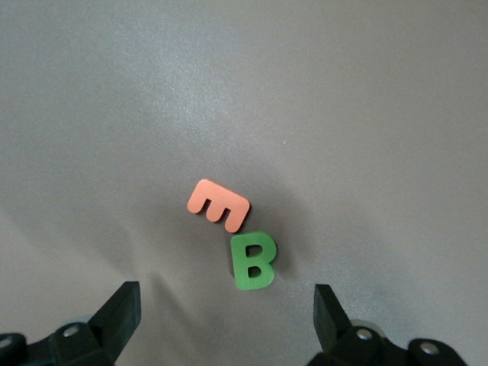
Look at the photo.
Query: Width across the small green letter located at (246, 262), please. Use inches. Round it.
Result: 1 inch.
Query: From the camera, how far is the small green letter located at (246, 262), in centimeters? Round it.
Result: 17 centimeters.
